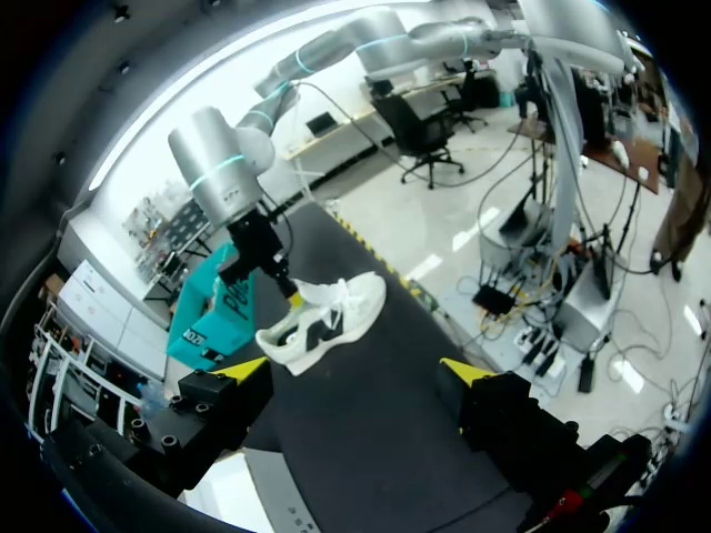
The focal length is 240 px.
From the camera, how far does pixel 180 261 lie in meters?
2.316

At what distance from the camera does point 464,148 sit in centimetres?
230.8

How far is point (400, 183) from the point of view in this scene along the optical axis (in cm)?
234.6

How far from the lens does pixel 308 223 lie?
0.927 metres

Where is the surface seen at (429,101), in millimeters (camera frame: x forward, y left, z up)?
(2927, -1187, 2771)

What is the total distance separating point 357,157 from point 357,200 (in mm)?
1304

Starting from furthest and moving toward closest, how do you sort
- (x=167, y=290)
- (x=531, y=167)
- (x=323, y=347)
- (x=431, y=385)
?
(x=167, y=290), (x=531, y=167), (x=323, y=347), (x=431, y=385)

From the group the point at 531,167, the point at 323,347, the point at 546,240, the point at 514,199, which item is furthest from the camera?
the point at 531,167

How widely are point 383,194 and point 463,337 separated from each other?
1.754m

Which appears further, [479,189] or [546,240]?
[479,189]

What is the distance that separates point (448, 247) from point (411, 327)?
1233 mm

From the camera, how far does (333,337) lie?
1.479 ft

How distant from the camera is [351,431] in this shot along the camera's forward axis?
34.4 cm

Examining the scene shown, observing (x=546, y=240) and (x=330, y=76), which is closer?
(x=546, y=240)

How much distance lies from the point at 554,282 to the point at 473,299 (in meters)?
0.434

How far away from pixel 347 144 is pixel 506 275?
3.054 m

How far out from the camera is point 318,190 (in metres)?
3.270

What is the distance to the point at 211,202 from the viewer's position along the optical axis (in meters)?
0.274

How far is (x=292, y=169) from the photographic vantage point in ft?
9.744

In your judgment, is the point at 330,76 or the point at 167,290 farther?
the point at 167,290

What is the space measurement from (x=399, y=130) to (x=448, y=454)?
6.876 feet

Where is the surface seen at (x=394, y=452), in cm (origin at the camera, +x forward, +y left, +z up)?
(29.0, -6.2, -28.7)

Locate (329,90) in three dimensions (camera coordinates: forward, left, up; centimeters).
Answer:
(251.6, 36.9, 252.0)
